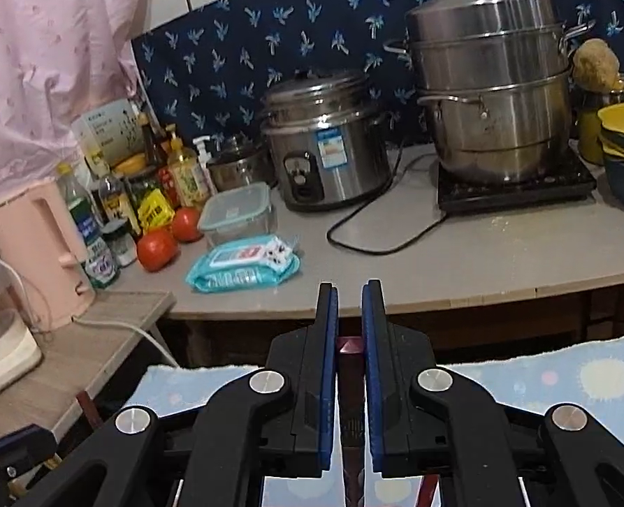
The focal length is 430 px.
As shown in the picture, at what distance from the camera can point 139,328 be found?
2.045 feet

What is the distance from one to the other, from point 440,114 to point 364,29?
0.391 m

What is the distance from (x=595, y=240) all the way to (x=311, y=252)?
1.547 feet

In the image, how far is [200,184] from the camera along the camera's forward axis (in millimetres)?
1073

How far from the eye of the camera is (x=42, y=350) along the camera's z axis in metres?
0.625

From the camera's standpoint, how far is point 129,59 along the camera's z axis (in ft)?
3.668

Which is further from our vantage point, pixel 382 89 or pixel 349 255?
pixel 382 89

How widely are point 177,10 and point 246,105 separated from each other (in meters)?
0.389

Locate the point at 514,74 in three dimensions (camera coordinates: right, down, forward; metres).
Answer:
(0.312, -0.271, 0.574)

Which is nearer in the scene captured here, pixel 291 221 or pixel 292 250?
pixel 292 250

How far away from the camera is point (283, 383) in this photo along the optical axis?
0.080 meters

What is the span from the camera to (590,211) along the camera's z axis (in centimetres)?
60.5

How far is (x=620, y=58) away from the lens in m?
0.701

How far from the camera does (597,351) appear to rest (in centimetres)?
40.9

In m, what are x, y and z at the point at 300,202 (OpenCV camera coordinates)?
(-0.023, -0.103, 0.875)

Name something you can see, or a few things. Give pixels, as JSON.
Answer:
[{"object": "dark chopstick", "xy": [355, 489]}]

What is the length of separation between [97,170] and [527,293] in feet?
3.059
